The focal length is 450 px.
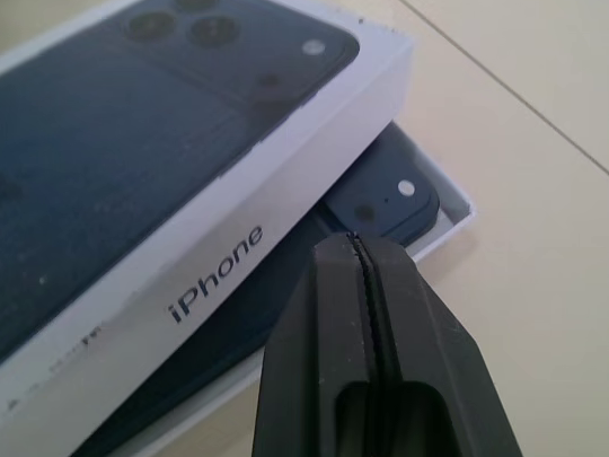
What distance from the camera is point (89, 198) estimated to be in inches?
4.20

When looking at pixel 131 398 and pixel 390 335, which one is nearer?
pixel 390 335

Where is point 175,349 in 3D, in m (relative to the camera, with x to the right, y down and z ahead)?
(-0.032, 0.030, 0.111)

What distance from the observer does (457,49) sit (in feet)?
0.773

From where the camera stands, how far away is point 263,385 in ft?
0.200

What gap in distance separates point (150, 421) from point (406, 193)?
0.348 feet

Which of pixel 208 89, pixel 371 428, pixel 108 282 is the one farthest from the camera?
pixel 208 89

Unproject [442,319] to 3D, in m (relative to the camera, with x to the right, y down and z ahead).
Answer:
(0.021, 0.014, 0.068)

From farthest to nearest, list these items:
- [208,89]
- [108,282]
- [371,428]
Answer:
[208,89] > [108,282] > [371,428]

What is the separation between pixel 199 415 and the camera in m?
0.118

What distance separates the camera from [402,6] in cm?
25.1

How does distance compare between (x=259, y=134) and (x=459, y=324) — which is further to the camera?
(x=259, y=134)

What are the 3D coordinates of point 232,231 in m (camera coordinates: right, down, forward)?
(-0.017, 0.001, 0.109)

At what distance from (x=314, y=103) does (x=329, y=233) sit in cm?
4.2

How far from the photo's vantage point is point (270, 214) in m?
0.118

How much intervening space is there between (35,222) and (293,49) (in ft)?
0.294

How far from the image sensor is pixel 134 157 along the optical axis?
0.374 ft

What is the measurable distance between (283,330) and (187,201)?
50mm

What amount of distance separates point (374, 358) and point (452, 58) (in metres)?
0.212

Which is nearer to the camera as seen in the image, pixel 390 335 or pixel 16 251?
pixel 390 335

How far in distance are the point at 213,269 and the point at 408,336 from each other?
0.198 feet

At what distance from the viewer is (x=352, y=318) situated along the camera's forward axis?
66 mm

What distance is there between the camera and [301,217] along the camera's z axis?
13.1cm
